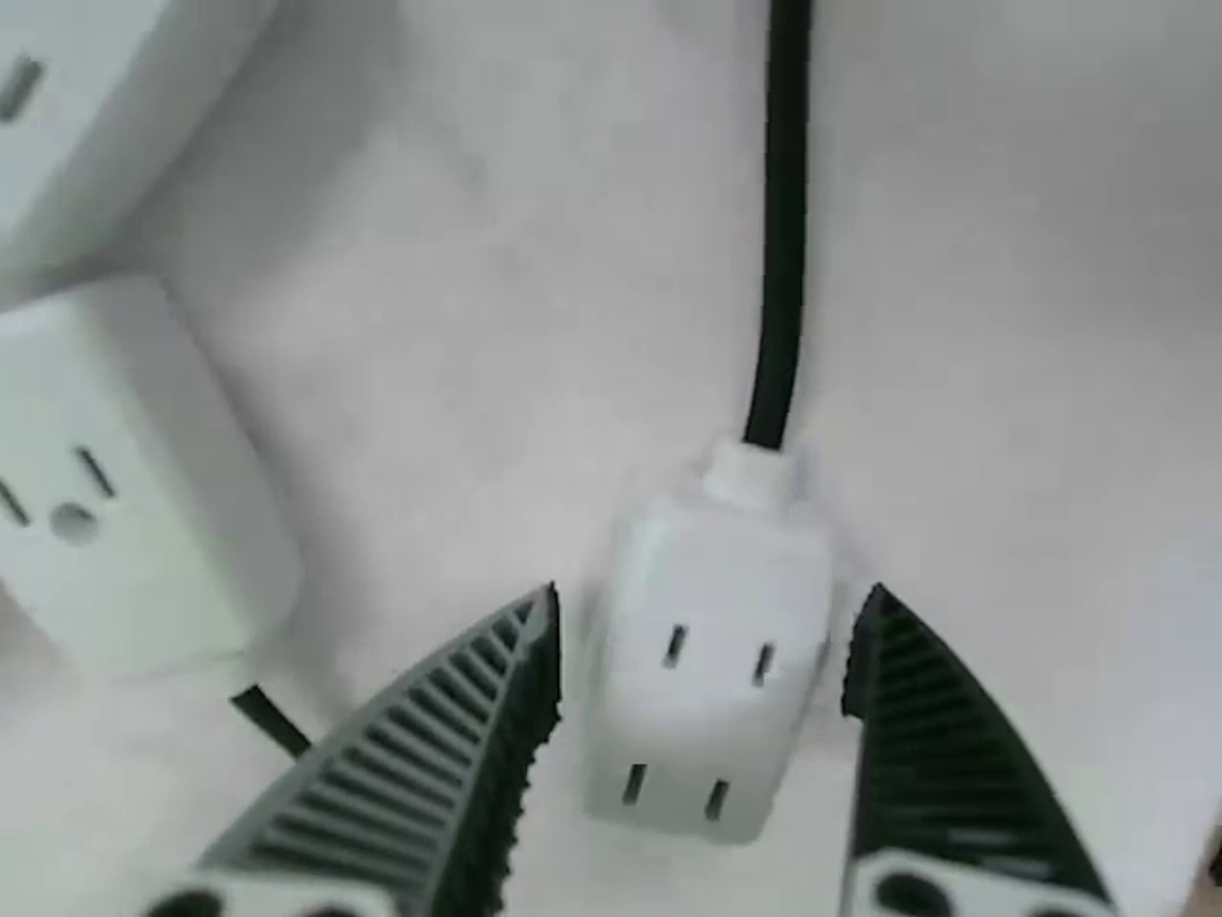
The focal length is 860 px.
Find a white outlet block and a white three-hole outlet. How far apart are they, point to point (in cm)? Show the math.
White outlet block: at (705, 677), depth ≈ 12.4 cm
White three-hole outlet: at (96, 505), depth ≈ 11.6 cm
Difference in the image plane ≈ 8.6 cm
Depth difference = 12.4 − 11.6 = 0.8 cm
Total distance = √(difference in the image plane² + depth difference²) = √(8.6² + 0.8²) = 8.6 cm
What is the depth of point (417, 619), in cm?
14.1
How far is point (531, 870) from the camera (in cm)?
16.5
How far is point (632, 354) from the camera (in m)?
0.125
